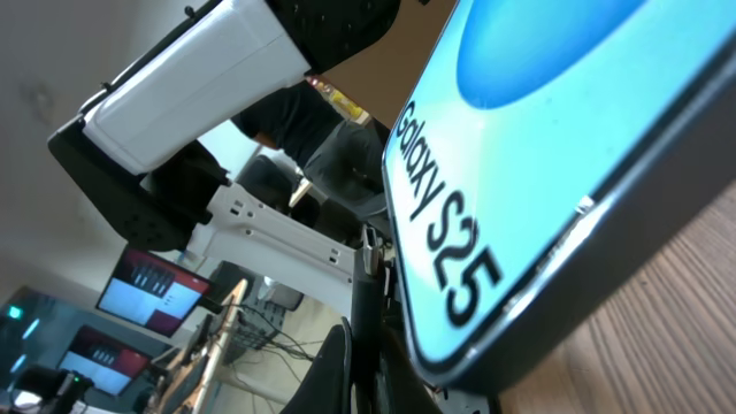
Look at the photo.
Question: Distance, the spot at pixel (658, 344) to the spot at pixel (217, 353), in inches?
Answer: I'd say 54.4 in.

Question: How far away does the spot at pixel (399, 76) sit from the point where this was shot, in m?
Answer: Somewhere near 0.817 m.

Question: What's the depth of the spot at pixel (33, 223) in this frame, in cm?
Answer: It's 290.9 cm away.

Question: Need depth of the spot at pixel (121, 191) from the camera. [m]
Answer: The camera is 0.288 m from the spot at pixel (121, 191).

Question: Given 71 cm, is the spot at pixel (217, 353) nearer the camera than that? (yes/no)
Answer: no

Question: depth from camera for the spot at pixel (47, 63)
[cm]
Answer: Depth: 233.0 cm.

